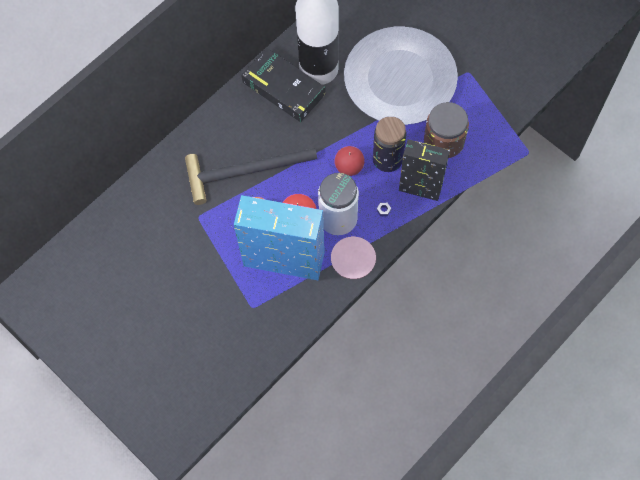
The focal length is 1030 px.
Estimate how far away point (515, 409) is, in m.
2.812
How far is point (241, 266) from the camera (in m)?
2.140
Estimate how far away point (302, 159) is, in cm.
220.9
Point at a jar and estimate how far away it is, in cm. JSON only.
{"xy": [389, 144], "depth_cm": 209.6}
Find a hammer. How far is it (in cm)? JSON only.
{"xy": [238, 170], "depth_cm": 219.7}
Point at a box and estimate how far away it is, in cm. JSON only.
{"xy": [283, 84], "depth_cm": 226.3}
